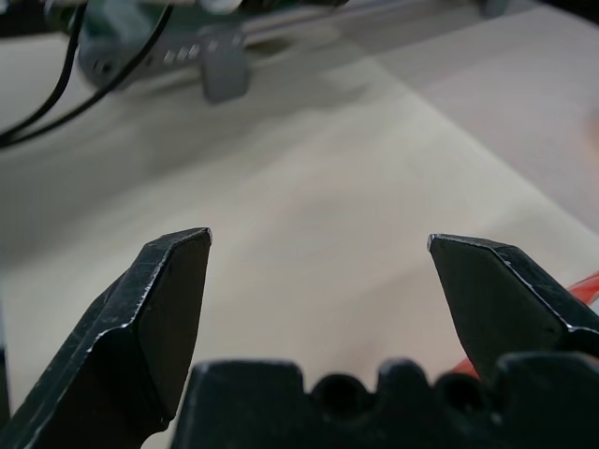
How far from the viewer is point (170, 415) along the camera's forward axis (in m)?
0.066

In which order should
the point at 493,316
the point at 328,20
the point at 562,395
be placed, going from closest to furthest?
the point at 562,395
the point at 493,316
the point at 328,20

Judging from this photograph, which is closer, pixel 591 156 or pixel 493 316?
pixel 493 316

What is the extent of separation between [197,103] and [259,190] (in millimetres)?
117

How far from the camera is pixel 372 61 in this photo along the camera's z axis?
1.238 feet

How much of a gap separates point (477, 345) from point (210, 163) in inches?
8.97

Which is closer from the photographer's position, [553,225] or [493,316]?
[493,316]

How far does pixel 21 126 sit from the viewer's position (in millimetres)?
278

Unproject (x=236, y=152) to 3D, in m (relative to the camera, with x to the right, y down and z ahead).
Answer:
(-0.044, -0.055, 0.281)

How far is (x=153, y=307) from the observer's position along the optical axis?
0.063 m

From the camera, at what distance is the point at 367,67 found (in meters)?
0.369

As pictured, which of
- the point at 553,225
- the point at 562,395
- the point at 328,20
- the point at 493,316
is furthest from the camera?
the point at 328,20

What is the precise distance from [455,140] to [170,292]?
11.46 inches

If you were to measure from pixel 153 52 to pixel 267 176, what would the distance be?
0.118 m

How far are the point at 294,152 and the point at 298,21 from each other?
0.405 ft

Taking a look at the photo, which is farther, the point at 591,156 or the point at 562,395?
the point at 591,156

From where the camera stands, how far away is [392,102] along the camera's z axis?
33.3 cm

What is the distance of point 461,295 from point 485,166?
23.2cm

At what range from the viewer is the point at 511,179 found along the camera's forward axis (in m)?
0.276

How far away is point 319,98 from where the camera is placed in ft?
1.084

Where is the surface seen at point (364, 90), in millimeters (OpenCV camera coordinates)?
(65, -125, 343)

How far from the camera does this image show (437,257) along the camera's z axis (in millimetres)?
99

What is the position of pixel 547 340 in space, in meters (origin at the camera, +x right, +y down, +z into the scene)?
(0.043, 0.020, 0.062)
